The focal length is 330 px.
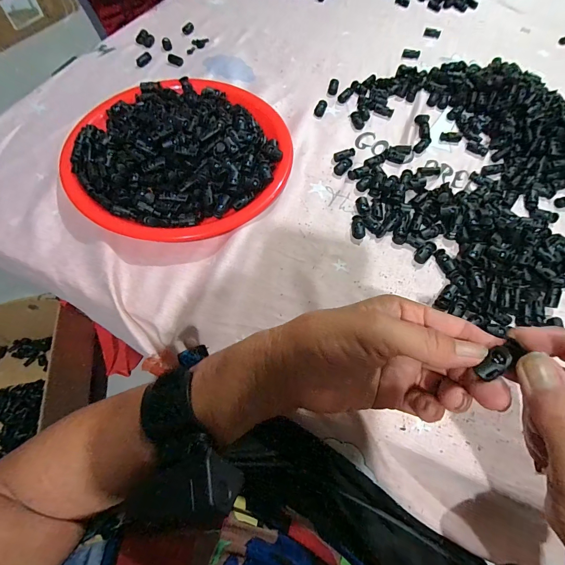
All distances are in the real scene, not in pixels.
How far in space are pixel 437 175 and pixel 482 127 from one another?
0.114m

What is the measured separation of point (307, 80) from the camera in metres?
0.493

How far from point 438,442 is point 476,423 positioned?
0.038 metres

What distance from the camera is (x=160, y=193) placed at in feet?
1.165

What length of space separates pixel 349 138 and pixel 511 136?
0.208m

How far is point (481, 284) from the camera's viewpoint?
0.330 m

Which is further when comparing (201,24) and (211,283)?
(201,24)

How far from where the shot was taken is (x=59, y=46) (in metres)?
1.344

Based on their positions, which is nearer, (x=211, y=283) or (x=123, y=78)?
(x=211, y=283)

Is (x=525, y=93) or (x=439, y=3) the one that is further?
(x=439, y=3)

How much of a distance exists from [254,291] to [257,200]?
0.354ft

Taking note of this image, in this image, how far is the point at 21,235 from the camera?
35.1 centimetres

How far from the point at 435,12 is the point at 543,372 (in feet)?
2.323

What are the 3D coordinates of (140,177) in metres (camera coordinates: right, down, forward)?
(-0.156, -0.115, 0.362)

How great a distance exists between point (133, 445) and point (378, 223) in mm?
308

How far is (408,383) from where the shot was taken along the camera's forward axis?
0.218 meters

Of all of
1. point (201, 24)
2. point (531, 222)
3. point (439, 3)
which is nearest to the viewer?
point (531, 222)

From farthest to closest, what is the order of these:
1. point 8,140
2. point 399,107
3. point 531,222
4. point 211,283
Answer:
point 399,107 > point 8,140 > point 531,222 > point 211,283

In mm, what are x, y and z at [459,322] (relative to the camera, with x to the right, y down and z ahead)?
(109, 25, 203)

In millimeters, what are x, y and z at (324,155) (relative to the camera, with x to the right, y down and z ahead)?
(54, -162, 421)

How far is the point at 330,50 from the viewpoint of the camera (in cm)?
53.2

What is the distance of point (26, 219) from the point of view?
359 mm

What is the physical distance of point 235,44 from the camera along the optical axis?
53.1cm
